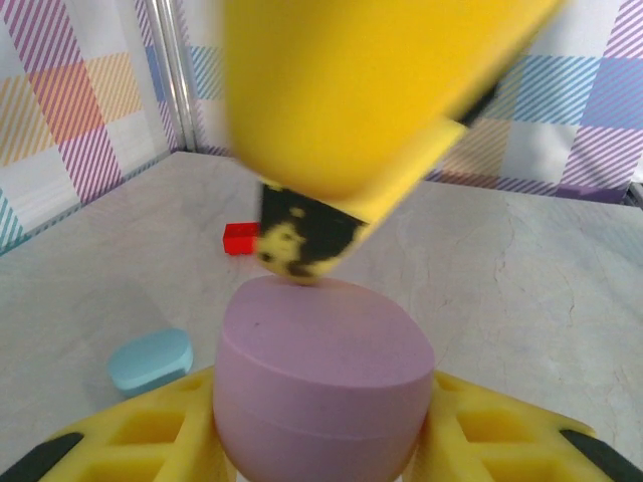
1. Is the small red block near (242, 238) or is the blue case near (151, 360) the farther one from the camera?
small red block
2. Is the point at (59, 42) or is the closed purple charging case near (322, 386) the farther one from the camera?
point at (59, 42)
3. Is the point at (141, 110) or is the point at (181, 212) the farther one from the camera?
point at (141, 110)
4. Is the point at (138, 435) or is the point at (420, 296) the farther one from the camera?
point at (420, 296)
